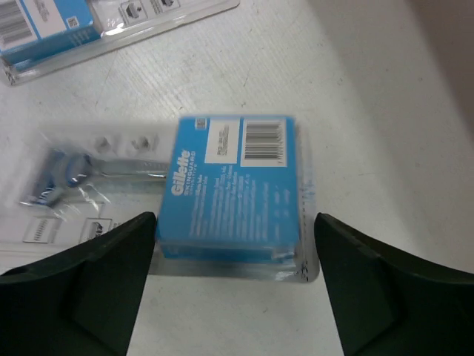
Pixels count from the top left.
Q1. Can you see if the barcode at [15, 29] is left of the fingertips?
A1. Yes

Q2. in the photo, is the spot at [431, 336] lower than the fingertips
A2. Yes

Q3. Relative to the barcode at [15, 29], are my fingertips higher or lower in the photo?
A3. Lower

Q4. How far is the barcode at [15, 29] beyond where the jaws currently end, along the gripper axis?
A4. About 0.120 meters

